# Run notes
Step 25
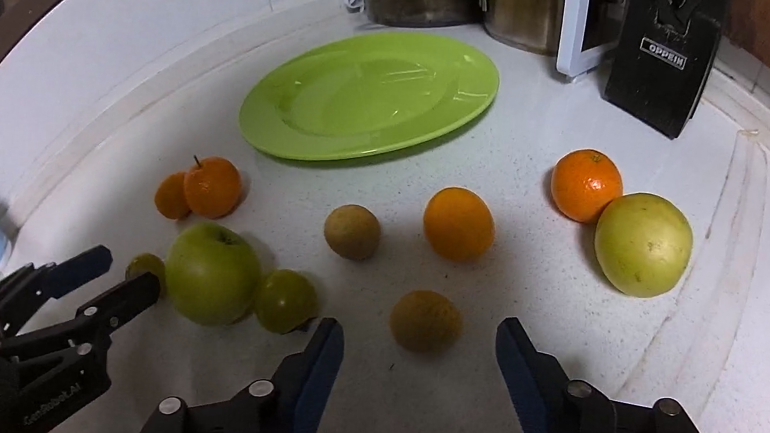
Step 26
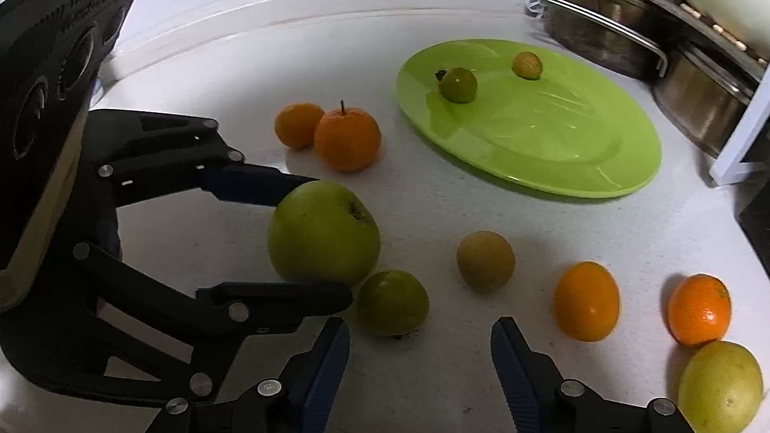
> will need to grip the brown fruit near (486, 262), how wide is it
~2.6 cm.
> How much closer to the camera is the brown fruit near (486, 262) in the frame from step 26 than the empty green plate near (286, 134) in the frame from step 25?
7.6 cm.
